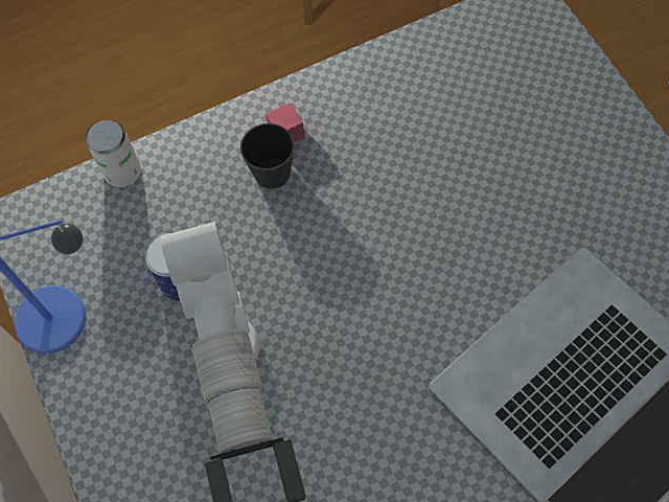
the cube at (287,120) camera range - 157 centimetres
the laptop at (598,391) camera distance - 139 centimetres
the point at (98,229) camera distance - 155 centimetres
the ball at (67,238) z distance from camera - 123 centimetres
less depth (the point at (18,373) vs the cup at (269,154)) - the cup at (269,154)
